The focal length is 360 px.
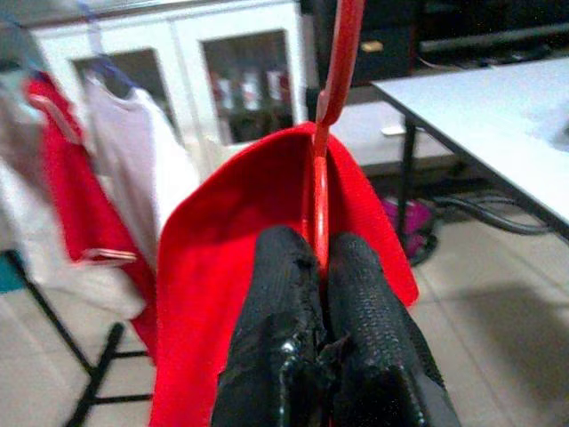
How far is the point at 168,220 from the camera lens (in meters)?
0.138

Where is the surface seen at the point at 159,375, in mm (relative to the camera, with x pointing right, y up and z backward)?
(-46, -61, -132)

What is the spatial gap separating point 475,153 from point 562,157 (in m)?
0.078

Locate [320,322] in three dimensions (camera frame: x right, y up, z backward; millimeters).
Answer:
(7, -20, -64)

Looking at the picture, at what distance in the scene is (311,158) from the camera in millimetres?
113

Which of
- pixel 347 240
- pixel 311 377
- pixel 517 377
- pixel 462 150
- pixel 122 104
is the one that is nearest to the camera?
pixel 311 377

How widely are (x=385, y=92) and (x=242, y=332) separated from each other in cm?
66.6

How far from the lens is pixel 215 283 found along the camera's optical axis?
0.475 ft

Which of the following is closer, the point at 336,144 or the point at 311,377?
the point at 311,377

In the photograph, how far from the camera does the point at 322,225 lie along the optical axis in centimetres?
9.6

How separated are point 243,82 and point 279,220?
0.929 m

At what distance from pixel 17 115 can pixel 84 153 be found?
0.127 meters

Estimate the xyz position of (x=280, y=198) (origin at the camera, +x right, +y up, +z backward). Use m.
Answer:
(-0.001, 0.005, -0.134)

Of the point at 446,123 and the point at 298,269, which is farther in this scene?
the point at 446,123

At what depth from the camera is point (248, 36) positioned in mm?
923

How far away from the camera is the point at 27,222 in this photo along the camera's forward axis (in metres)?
0.500

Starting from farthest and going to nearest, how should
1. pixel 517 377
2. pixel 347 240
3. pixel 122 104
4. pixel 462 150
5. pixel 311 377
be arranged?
pixel 517 377
pixel 122 104
pixel 462 150
pixel 347 240
pixel 311 377

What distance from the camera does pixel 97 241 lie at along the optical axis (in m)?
0.480

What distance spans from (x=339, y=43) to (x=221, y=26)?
3.086ft

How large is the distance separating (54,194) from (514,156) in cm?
53.6

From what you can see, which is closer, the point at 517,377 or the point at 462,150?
the point at 462,150

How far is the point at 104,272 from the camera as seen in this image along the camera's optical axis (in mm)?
555

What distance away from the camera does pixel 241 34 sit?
0.906 metres
